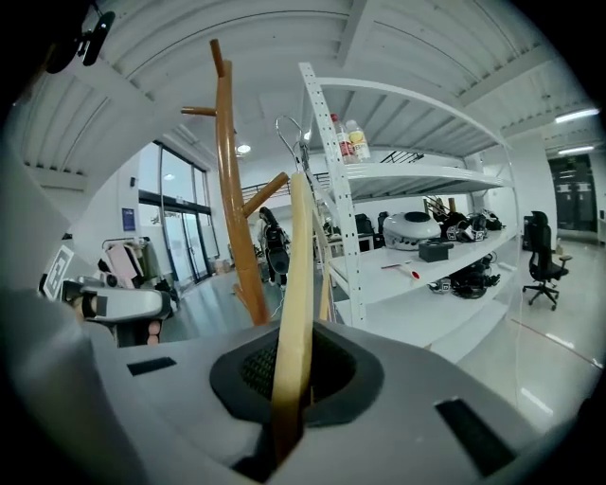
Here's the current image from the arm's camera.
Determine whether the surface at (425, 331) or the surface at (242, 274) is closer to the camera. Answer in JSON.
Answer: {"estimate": "surface at (242, 274)"}
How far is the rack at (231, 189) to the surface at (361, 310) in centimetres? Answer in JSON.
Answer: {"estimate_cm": 51.8}
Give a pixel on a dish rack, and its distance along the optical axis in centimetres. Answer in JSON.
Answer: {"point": null, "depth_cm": null}
